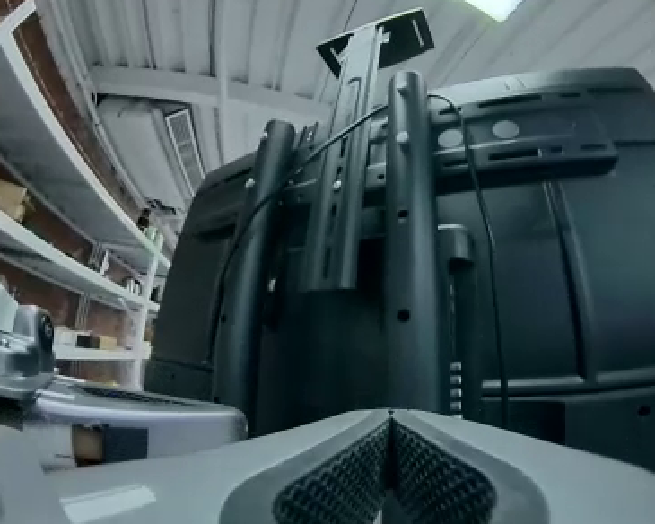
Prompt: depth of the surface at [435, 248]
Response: Around 21.7 centimeters.

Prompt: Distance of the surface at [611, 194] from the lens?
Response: Around 22.3 centimeters.

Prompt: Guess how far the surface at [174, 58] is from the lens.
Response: Around 159.2 centimeters.

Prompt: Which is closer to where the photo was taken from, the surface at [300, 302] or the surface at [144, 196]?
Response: The surface at [300, 302].

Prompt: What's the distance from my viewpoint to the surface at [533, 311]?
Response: Around 24.0 centimeters.

